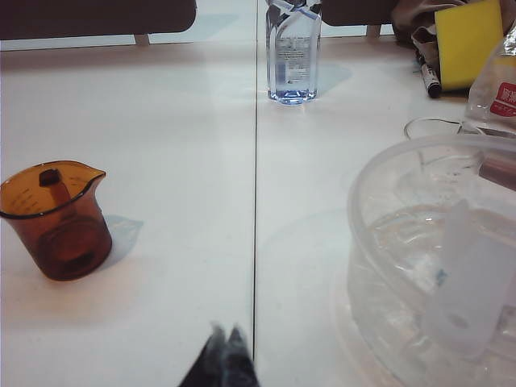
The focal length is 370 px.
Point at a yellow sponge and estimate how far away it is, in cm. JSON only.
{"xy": [468, 28], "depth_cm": 43.2}
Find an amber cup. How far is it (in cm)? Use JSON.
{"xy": [52, 193], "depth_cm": 25.5}
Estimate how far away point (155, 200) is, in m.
0.313
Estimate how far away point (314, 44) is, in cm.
41.0
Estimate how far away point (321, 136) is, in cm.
38.5
